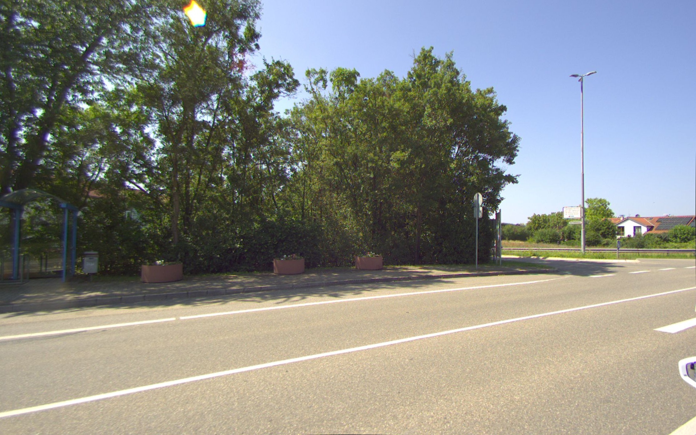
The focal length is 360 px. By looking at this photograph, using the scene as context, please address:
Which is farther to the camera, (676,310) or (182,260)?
(182,260)

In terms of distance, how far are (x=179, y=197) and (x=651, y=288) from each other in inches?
630

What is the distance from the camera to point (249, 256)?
14.3 m

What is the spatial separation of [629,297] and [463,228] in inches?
436

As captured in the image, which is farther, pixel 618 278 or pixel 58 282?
pixel 618 278

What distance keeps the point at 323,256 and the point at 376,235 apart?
2.97 metres

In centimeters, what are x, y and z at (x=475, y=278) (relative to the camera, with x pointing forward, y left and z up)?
(1229, -431, -194)

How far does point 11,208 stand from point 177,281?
6730 mm

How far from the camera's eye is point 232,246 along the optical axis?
14.1 metres

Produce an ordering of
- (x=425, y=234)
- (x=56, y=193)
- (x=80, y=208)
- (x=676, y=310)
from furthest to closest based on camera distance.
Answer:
(x=425, y=234)
(x=80, y=208)
(x=56, y=193)
(x=676, y=310)

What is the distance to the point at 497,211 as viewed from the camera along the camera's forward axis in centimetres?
1902

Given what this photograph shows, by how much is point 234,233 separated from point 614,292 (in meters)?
12.4

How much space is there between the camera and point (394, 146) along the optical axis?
1683 cm

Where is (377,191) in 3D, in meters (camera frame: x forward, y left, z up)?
(17.90, -1.35, 1.39)

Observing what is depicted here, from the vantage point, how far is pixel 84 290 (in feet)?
30.6

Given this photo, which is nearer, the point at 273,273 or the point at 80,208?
the point at 273,273

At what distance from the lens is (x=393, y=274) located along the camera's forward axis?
42.7 ft

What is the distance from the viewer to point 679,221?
210ft

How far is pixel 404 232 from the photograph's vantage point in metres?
22.5

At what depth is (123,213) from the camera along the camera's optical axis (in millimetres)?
17068

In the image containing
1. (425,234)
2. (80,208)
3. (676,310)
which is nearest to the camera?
(676,310)

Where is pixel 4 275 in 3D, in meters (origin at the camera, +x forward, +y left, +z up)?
(11.78, 11.42, -1.76)

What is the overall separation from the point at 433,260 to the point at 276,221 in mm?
9140
